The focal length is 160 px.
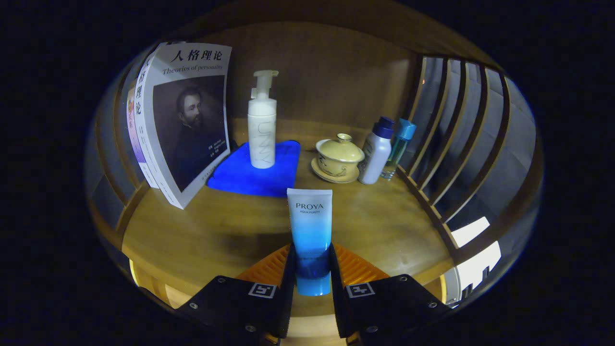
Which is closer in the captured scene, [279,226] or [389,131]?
[279,226]

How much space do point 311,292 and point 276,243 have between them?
0.079m

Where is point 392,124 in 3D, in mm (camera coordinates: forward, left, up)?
(207, -126, 97)

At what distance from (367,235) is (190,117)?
11.70 inches

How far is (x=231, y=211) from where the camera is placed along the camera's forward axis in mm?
189

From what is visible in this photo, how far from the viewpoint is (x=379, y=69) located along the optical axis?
0.228 m

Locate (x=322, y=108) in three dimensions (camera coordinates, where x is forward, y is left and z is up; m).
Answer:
(0.291, -0.023, 0.166)

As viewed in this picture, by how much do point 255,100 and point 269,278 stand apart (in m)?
0.225

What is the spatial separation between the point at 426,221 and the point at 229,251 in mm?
308

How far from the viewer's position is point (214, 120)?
0.203 metres

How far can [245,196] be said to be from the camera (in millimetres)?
215

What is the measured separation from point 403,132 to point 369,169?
106 millimetres

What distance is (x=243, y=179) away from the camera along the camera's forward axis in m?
0.216

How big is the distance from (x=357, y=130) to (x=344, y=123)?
0.125ft

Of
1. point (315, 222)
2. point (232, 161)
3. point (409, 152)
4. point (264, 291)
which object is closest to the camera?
point (264, 291)

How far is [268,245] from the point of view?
16.1 cm

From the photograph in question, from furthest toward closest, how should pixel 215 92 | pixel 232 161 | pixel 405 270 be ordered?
1. pixel 232 161
2. pixel 215 92
3. pixel 405 270

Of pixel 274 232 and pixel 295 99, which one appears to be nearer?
pixel 274 232

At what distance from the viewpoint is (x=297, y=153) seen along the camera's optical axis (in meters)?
0.301

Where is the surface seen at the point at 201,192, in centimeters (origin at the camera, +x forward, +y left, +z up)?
(20.2, 17.1, -2.5)

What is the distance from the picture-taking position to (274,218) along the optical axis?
193 mm

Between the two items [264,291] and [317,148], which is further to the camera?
[317,148]

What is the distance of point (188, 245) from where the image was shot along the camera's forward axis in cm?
13.0
